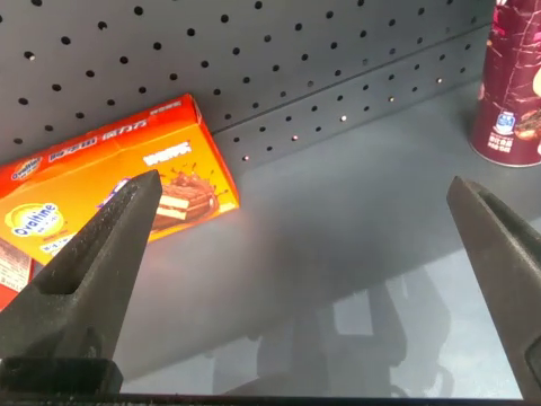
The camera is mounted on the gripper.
<question>How far off is the can at pixel [540, 78] from whoever took this picture? Tell me briefly.</question>
<answer>That's 9.2 inches.</answer>
<question>the depth at the spot at [14, 193]? Tell me briefly.</question>
<answer>Looks like 9.8 inches.</answer>
<question>How much distance lies between the orange box at pixel [112, 169] and the can at pixel [540, 78], point to point? Tell me briefly.</question>
<answer>Best guess: 11.3 inches.</answer>
